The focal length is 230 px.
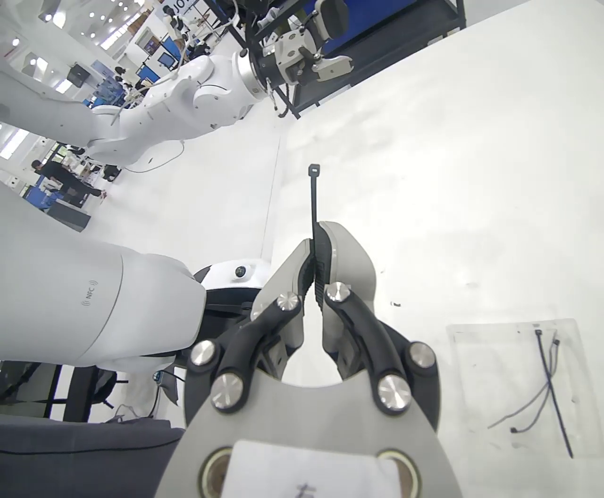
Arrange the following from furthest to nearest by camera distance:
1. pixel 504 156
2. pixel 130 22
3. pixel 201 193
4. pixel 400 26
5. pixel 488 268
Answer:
pixel 130 22
pixel 201 193
pixel 400 26
pixel 504 156
pixel 488 268

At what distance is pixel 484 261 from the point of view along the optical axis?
0.224m

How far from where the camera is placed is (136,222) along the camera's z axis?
2.724 meters

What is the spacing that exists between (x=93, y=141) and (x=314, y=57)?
425mm

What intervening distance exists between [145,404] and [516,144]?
206.1 centimetres

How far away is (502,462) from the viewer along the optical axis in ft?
0.512

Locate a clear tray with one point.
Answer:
[471, 359]

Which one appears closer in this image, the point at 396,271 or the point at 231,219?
the point at 396,271

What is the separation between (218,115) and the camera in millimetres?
379

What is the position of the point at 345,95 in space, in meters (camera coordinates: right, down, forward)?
(0.087, -0.311, 0.480)

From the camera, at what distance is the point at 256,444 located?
4.6cm

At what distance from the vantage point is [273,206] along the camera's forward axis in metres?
1.643

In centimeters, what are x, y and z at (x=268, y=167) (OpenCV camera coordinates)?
(-30.6, -59.7, 188.8)

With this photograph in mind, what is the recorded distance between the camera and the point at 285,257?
37.6 cm

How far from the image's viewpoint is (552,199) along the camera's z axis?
0.211 m

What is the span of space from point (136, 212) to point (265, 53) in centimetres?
334.8

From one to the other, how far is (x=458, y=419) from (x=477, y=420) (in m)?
0.015

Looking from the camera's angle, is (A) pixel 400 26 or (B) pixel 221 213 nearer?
(A) pixel 400 26
